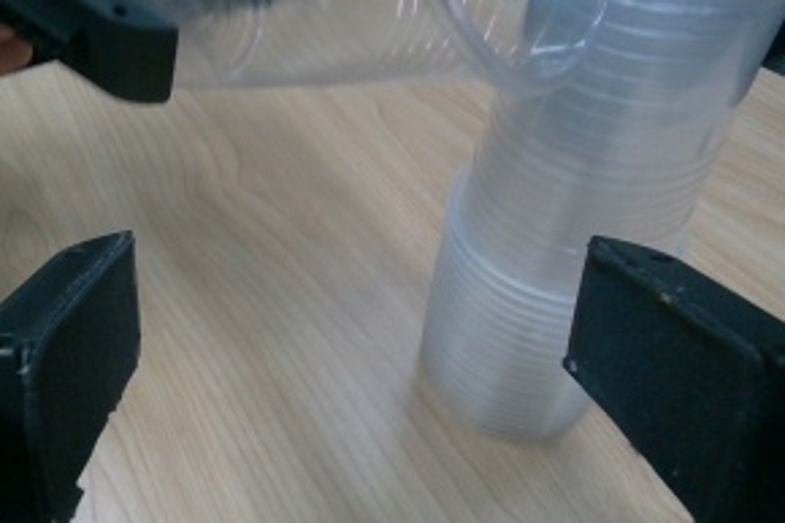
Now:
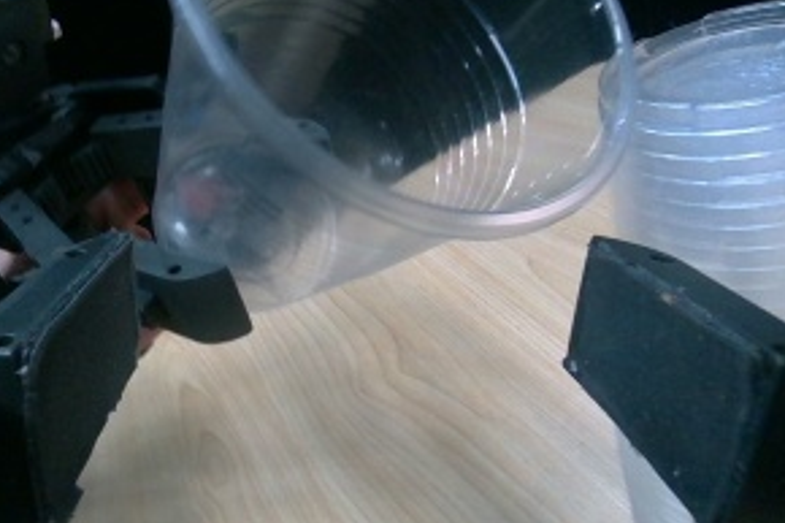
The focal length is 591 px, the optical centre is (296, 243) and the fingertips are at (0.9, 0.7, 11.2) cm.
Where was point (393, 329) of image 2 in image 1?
[238, 143]
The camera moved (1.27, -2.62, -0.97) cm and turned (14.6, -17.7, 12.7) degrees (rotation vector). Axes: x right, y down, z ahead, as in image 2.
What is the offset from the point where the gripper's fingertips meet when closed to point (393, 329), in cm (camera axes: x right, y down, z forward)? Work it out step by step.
In image 1: (238, 143)
Lens distortion: small
With the camera's turn undone = (238, 143) rotated by (-14.6, 17.7, -12.7) degrees = (418, 289)
Disparity in y = 289 - 329 = -40 px
Pixels from centre = 289 - 243 = 46 px
Depth = (focal length * move down - pixels from centre * move ahead) / disparity = (591 * (-2.62) - 46 * (-0.97)) / (-40) = (-1548.42 - (-44.62)) / (-40) = -1503.8 / (-40) = 37.6 cm
Right of the camera = (x - centre x) * depth / focal length = (393 - 296) * 37.6 / 591 = 6.2 cm
Down from the camera = (y - centre y) * depth / focal length = (329 - 243) * 37.6 / 591 = 5.5 cm
Offset = (right, down, depth) - fingertips = (6.2, 5.5, 37.6) - (0.9, 0.7, 11.2) = (5.3, 4.8, 26.4) cm
Would closing now pinch that exact spot? no
